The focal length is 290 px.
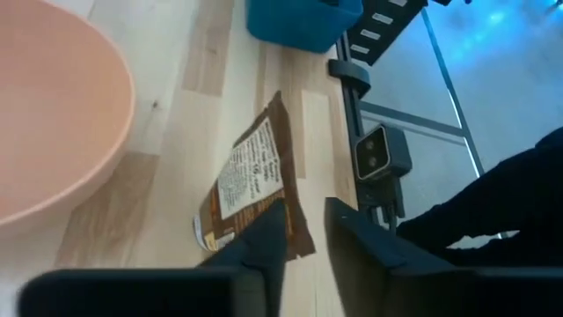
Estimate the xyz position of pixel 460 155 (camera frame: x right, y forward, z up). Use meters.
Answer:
(1.033, 1.648, 0.035)

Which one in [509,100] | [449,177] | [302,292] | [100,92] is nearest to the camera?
[100,92]

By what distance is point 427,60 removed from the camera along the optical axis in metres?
2.001

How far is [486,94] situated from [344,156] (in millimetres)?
2332

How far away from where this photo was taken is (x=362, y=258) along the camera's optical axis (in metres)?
0.067

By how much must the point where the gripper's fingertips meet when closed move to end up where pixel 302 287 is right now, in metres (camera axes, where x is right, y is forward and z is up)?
(0.005, 0.115, -0.080)

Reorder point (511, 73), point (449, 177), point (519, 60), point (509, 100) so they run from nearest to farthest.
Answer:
point (449, 177) < point (509, 100) < point (511, 73) < point (519, 60)

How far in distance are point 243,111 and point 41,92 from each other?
0.513ft

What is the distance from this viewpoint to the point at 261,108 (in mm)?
292

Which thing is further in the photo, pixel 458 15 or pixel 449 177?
pixel 458 15

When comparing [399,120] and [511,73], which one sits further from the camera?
[511,73]

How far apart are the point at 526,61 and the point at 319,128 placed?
10.903 ft

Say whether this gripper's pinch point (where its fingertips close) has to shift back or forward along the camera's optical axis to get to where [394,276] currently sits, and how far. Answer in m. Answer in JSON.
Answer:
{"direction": "back", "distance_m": 0.055}

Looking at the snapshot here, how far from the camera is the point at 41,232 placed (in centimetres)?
18.2

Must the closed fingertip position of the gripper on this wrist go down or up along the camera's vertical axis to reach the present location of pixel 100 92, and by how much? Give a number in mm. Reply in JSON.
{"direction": "up", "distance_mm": 66}

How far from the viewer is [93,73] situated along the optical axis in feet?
0.624

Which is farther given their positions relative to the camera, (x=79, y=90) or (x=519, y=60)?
(x=519, y=60)

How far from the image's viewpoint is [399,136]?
267mm

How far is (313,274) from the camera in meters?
0.232

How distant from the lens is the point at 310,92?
32.7 centimetres

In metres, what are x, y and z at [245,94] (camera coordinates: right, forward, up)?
(-0.038, 0.293, 0.069)

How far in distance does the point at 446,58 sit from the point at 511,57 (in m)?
0.939

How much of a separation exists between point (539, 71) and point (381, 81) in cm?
202.9

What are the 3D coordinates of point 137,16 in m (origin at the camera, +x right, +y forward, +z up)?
(-0.150, 0.290, 0.149)

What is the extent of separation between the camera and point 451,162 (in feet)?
5.236

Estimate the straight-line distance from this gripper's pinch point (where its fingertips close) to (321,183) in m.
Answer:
0.169

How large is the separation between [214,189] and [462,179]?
5.650ft
